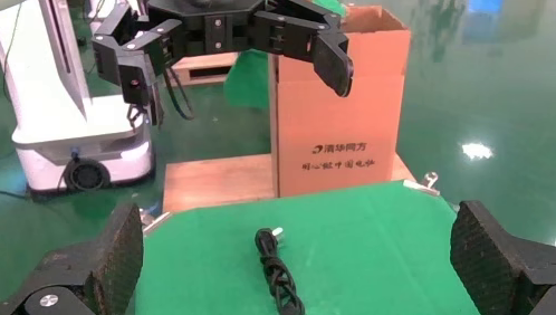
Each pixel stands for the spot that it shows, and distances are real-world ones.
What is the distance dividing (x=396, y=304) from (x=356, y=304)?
0.058 metres

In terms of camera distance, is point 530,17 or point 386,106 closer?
point 386,106

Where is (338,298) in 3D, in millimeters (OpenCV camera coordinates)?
(91, 213, 720)

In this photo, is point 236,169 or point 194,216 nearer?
point 194,216

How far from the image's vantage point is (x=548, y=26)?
141.75 inches

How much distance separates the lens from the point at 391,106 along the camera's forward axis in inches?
58.35

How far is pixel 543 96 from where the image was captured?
2700mm

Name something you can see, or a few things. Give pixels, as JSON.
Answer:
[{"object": "bundled power cord", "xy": [278, 276]}, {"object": "tall printed cardboard box", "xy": [336, 103]}]

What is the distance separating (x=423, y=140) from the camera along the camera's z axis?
2347 millimetres

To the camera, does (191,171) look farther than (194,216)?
Yes

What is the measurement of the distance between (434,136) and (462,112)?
13.00 inches

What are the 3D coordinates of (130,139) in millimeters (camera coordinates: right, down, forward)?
(-657, -80, 2160)

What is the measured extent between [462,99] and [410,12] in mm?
1511

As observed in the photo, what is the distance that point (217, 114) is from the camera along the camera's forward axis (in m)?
2.733

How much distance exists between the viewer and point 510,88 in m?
2.805

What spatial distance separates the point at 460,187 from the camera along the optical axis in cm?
201.7

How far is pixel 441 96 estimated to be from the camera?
2751mm

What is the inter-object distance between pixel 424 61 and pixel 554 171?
1292 mm
